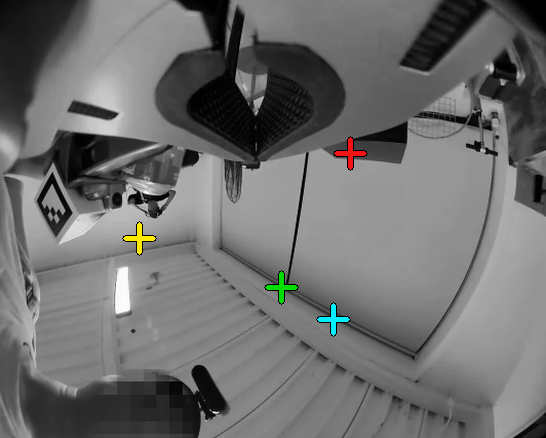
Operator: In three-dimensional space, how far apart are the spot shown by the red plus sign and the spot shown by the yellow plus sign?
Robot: 3.74 m
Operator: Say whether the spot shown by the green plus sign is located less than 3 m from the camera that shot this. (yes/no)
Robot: yes
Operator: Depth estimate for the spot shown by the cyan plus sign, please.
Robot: 1.53 m
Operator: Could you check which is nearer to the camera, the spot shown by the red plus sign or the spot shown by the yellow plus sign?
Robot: the spot shown by the red plus sign
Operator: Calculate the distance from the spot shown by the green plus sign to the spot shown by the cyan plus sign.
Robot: 0.82 m
